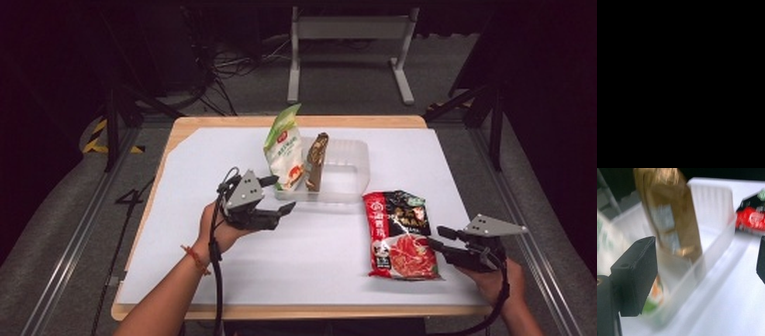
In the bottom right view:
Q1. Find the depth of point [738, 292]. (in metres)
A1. 0.230 metres

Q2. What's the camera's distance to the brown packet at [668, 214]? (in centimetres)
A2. 18.2 centimetres

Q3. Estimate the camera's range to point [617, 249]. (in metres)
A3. 0.209 metres

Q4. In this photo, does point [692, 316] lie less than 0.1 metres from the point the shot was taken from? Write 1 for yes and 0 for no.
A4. 0

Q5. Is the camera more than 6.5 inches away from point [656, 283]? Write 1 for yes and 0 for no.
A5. 1

